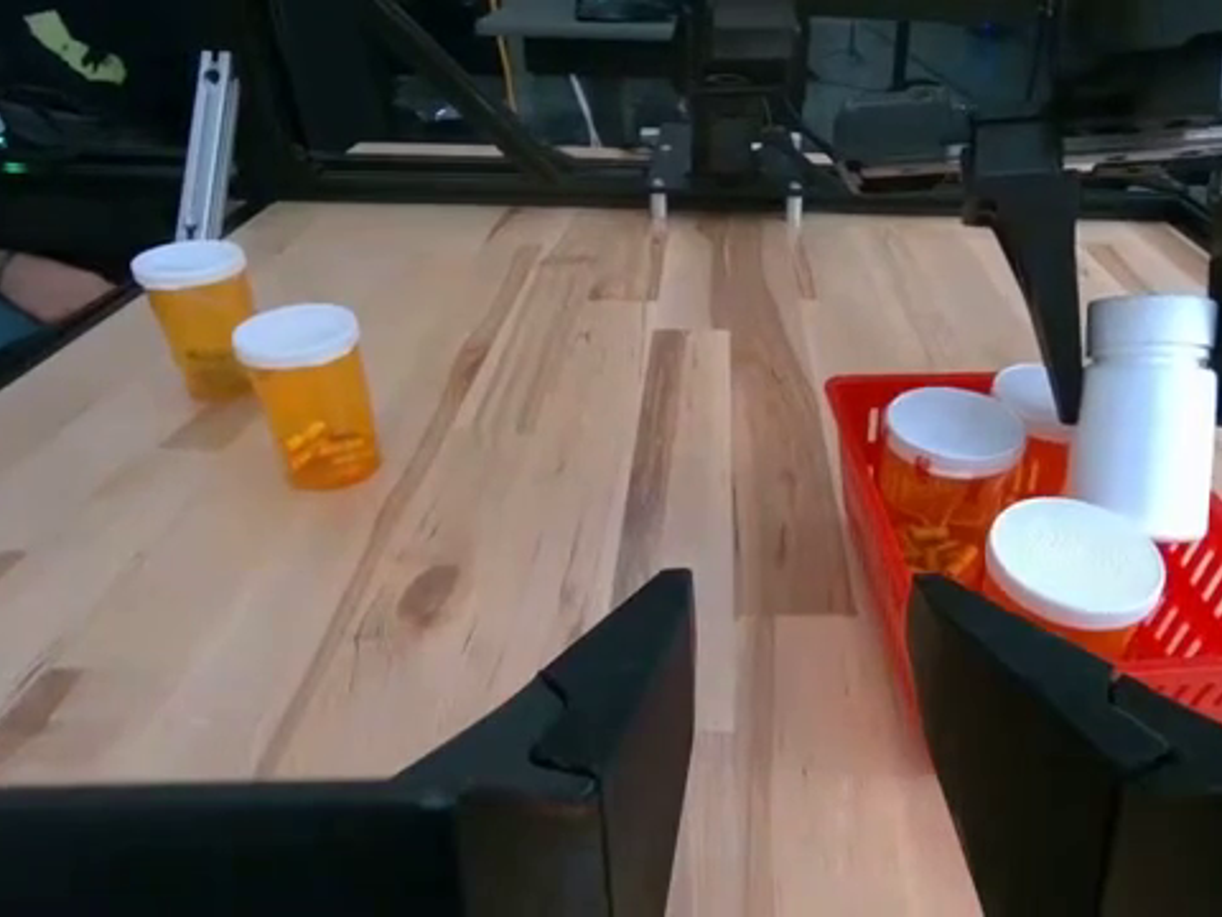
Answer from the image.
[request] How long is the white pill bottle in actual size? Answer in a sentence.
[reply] Lengthwise, the white pill bottle comes in at around 6.4cm.
